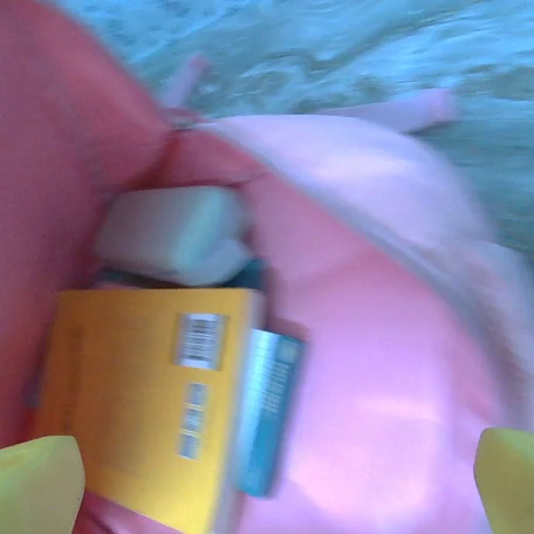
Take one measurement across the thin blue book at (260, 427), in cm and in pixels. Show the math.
True size ≈ 8.8 cm
Endpoints: (248, 494), (279, 333)
Apparent size = √((279 - 248)² + (494 - 333)²) = 164 px
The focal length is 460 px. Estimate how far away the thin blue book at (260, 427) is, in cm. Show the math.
Depth = focal length · true size / apparent size = 460 · 8.8 / 164 = 24.7 cm
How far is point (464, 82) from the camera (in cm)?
33.5
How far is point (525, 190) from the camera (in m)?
0.284
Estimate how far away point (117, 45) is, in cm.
68.1
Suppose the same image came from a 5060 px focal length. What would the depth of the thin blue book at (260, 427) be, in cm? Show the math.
Depth = focal length · true size / apparent size = 5060 · 8.8 / 164 = 271.5 cm
